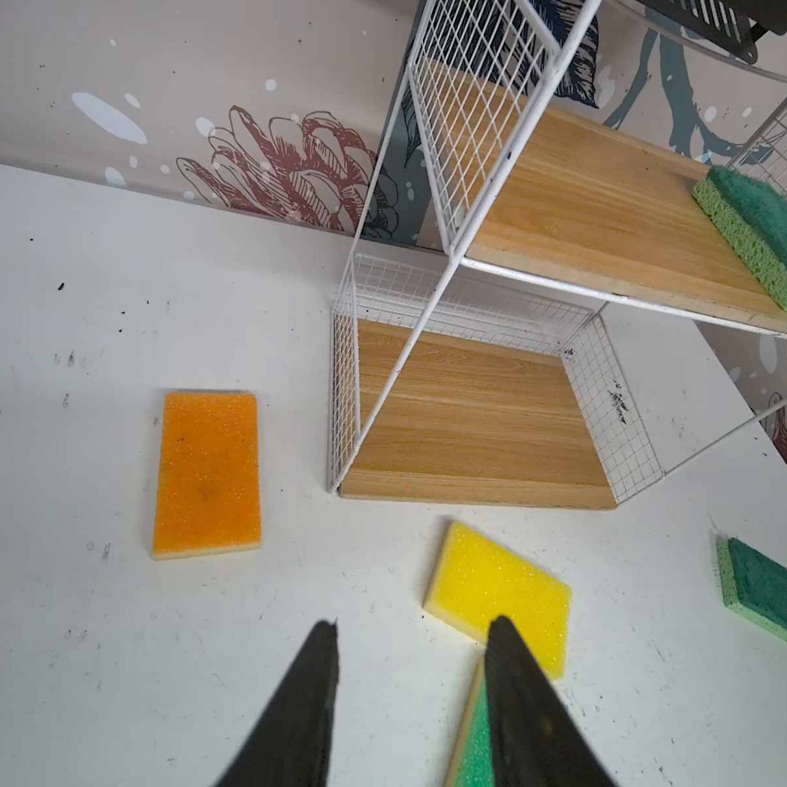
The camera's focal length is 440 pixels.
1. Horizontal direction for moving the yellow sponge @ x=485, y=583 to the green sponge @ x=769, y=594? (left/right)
Right
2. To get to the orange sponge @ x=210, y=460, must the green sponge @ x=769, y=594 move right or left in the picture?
Left
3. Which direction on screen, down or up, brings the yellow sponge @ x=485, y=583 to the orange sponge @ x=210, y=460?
Up
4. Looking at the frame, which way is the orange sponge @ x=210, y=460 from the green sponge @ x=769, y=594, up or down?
Up
